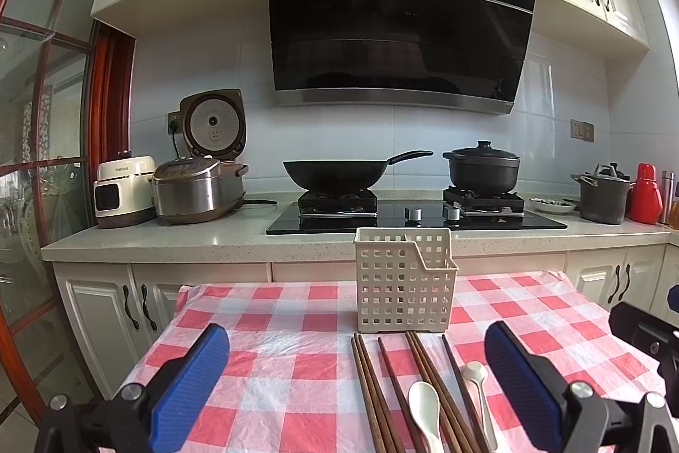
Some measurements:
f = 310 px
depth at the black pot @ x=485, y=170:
32.7 in
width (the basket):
5.6 in
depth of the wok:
31.8 in
